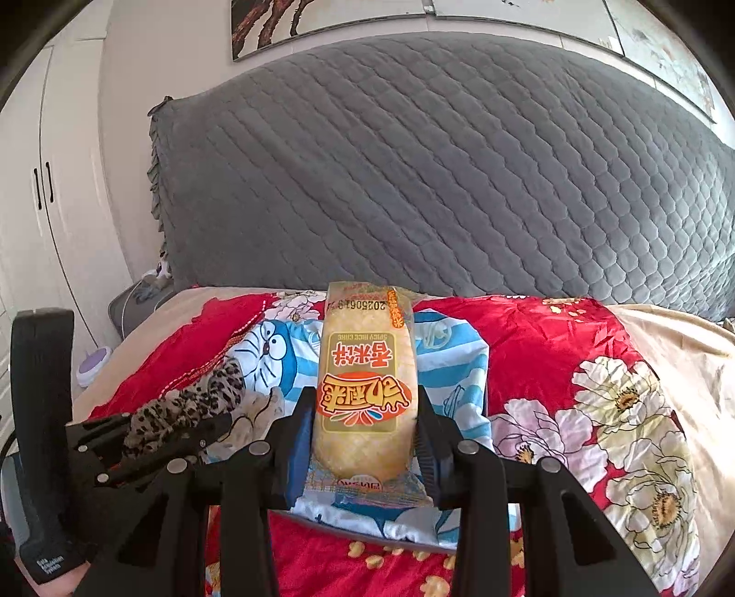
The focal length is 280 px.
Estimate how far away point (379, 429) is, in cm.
9.3
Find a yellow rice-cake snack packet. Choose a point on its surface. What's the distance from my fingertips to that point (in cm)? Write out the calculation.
Where the fingertips would meet: pixel (367, 398), depth ≈ 12.9 cm
Yellow rice-cake snack packet: pixel (368, 388), depth ≈ 10.1 cm
Ahead = object depth − fingertip depth = 10.1 − 12.9 = -2.8 cm
Right of the fingertips ≈ 0.0 cm
Down from the fingertips ≈ -1.2 cm
Straight-line distance = √(ahead² + right² + down²) = √((-2.8)² + 0.0² + (-1.2)²) = 3.0 cm
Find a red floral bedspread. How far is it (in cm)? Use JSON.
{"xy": [573, 392], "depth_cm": 24.5}
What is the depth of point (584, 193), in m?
0.375
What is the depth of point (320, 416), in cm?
9.7
